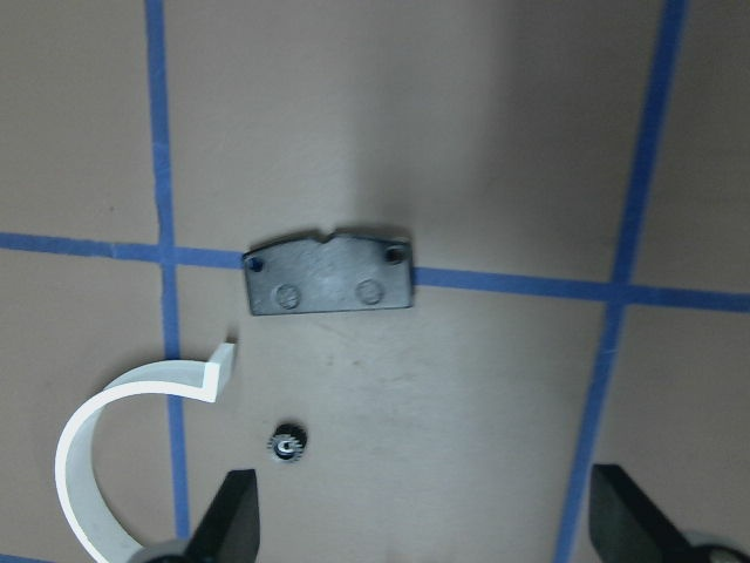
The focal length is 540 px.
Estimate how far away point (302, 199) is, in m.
0.282
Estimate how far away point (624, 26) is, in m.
0.240
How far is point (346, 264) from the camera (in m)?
0.279
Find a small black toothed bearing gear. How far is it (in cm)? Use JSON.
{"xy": [287, 442], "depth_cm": 32.1}
